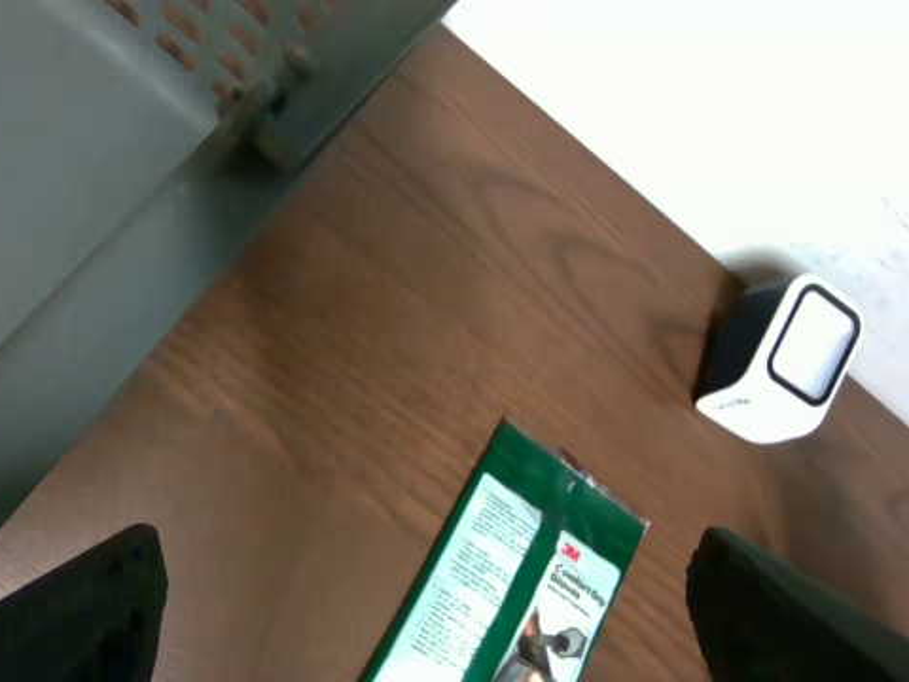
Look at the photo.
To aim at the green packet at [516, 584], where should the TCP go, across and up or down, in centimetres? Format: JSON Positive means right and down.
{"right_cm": 5.6, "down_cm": 24.8}
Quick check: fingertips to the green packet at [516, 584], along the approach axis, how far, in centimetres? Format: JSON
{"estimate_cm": 22.1}
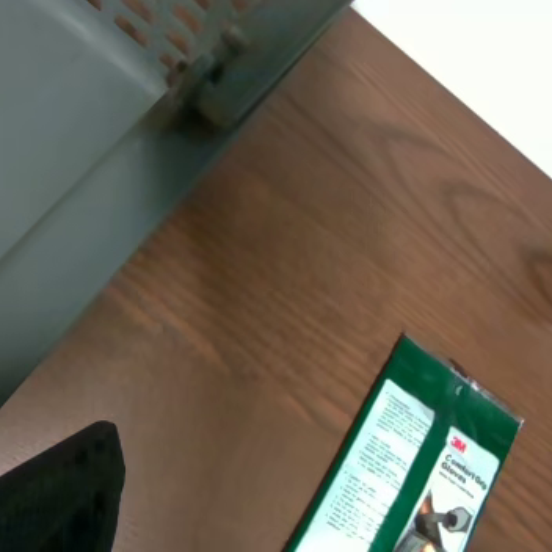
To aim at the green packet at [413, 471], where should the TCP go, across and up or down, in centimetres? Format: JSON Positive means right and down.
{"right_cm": 5.6, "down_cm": 24.8}
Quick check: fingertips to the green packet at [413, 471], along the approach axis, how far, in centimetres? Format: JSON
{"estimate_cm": 22.2}
